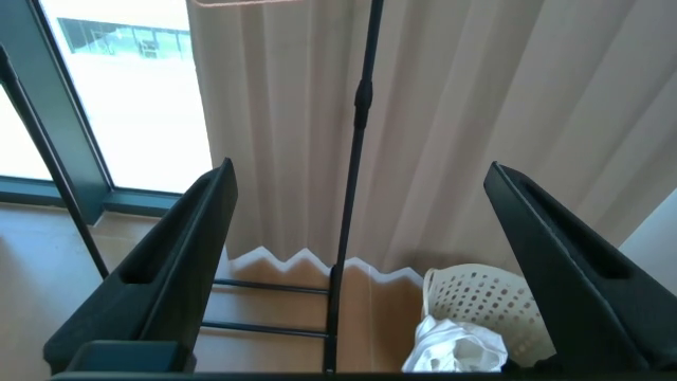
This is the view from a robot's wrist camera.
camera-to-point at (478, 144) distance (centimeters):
96.7
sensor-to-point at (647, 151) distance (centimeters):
99.8
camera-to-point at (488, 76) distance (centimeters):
86.8
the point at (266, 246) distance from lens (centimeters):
131.9
